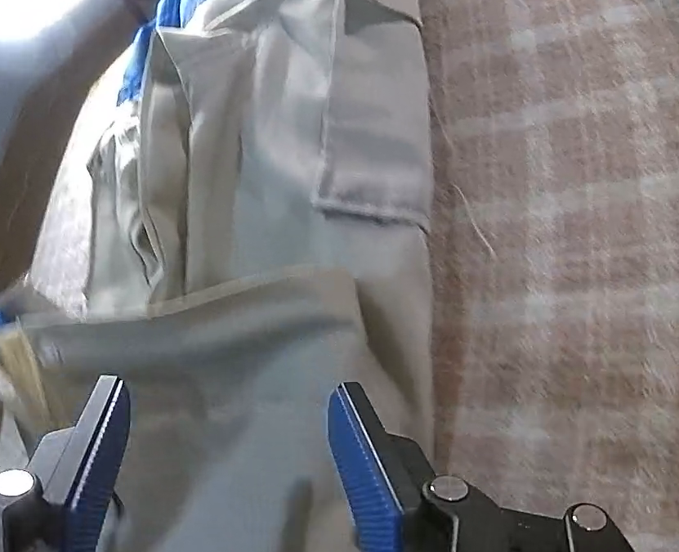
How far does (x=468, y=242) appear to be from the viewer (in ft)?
0.687

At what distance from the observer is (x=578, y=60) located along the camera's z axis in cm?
19.3

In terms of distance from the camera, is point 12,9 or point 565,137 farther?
point 12,9

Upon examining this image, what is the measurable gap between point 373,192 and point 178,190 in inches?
4.81

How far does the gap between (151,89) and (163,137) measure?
3.4 centimetres

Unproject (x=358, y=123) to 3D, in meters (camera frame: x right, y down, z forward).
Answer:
(0.010, -0.069, 0.222)

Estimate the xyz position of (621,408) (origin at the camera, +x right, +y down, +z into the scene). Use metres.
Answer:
(0.101, 0.046, 0.153)

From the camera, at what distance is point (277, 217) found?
0.235 meters

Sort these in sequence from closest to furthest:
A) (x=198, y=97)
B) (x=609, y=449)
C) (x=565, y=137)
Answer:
(x=609, y=449)
(x=565, y=137)
(x=198, y=97)

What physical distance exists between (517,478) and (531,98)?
0.155 metres

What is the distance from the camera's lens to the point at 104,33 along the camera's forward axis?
5.451ft

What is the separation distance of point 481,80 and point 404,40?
0.044 metres

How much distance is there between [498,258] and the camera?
0.654 feet

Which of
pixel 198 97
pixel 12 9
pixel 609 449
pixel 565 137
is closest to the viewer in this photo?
pixel 609 449

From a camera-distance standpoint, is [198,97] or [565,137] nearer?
[565,137]

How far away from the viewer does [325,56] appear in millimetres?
232

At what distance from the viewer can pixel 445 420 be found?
192mm

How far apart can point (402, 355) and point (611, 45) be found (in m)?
0.163

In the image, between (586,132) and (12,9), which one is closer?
(586,132)

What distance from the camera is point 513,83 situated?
0.213 metres

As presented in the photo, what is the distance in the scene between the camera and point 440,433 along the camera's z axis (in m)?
0.191

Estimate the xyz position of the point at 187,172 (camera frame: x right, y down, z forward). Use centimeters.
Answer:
(-8.5, -5.9, 27.2)

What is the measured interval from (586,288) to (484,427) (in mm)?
63
